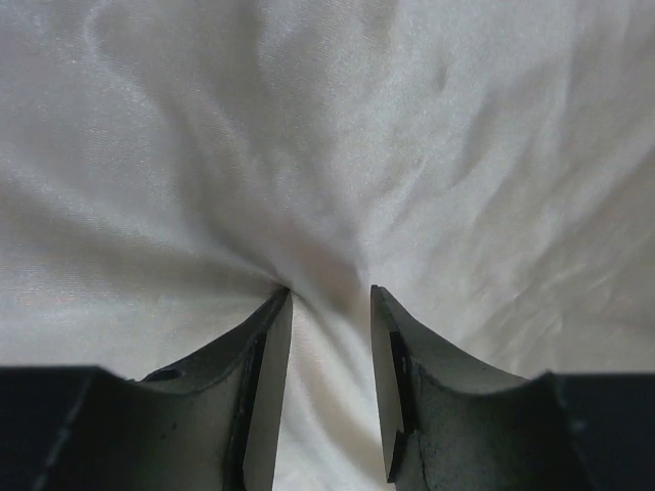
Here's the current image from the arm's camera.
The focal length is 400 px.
[request] Are the gripper fingertips closer than 14 centimetres to the cloth located at (206, 153)?
[reply] yep
